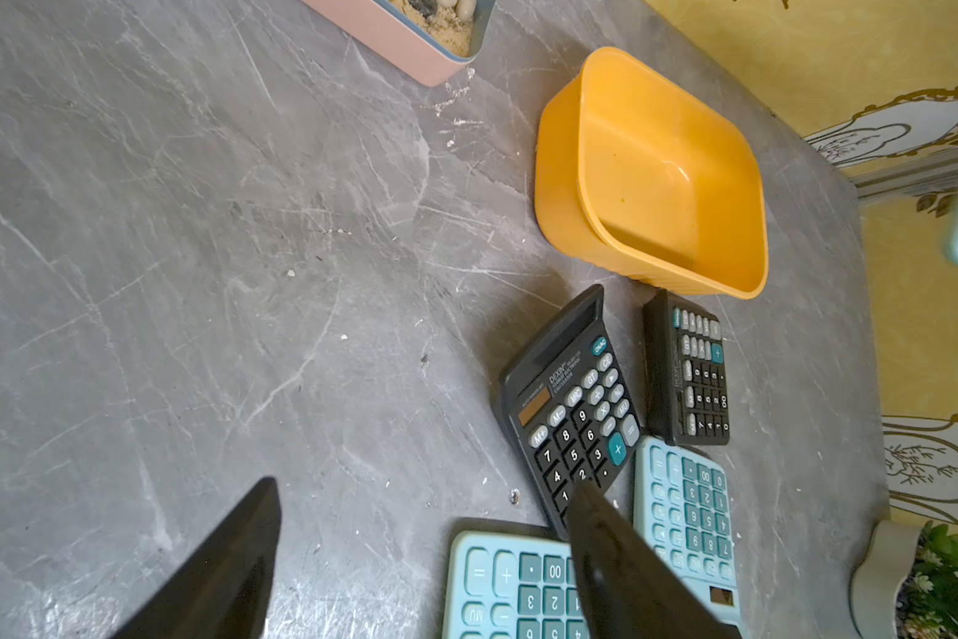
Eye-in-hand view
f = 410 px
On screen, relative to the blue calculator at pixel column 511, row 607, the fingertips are higher.
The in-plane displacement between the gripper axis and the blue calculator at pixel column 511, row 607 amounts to 59 mm to the right and 212 mm down.
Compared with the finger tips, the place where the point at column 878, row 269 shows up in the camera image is higher.
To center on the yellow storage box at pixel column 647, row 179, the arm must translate right.
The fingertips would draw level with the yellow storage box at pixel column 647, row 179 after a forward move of 359 mm.
